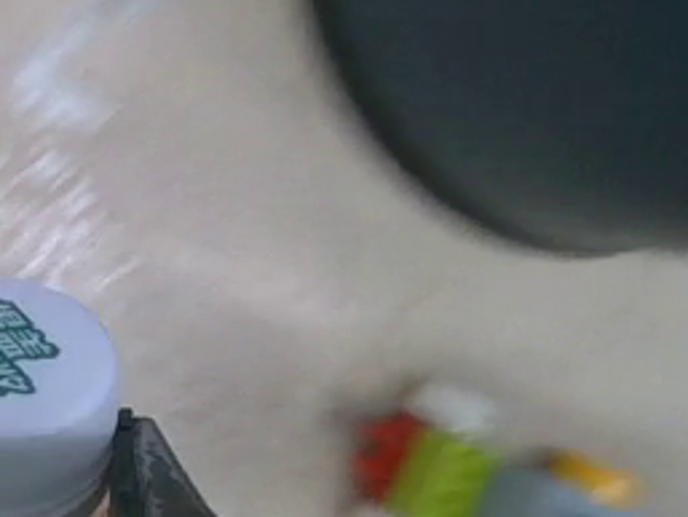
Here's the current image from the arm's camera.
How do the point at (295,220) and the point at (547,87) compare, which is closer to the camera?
the point at (547,87)
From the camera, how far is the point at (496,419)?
43.2 cm
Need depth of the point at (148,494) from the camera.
10.8 cm
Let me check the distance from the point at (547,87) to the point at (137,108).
12.3 cm
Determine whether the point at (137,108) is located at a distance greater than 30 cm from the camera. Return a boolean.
true
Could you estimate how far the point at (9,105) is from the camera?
34.3 cm
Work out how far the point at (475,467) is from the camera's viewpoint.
37.6 cm
